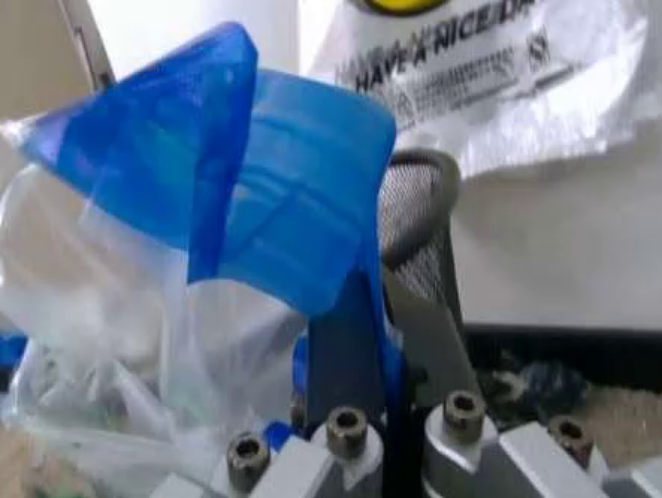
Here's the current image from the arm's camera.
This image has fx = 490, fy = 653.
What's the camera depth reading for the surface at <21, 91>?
2059 millimeters
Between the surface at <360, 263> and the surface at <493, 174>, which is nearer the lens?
the surface at <360, 263>
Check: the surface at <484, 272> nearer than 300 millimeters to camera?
no
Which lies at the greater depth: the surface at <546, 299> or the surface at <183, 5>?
the surface at <183, 5>
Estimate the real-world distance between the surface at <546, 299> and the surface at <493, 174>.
115 millimeters
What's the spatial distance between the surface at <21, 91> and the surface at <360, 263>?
2407 millimeters
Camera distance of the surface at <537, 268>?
508 millimeters
